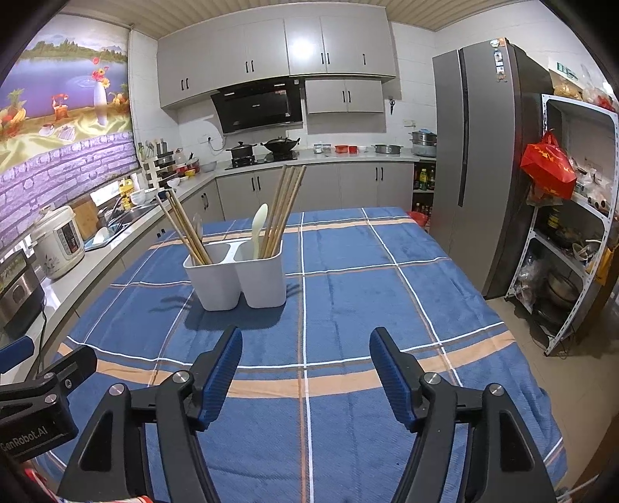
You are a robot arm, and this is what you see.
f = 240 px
<question>How far is point [422, 84] from where the picture was taken in feet?</question>
<answer>roughly 6.4 feet</answer>
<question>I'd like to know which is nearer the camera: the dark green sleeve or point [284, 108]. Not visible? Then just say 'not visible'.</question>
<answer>not visible</answer>
<question>Give the pixel coordinates of the tall fridge. Not visible? Then just say 'not visible'.</question>
<answer>[488, 155]</answer>
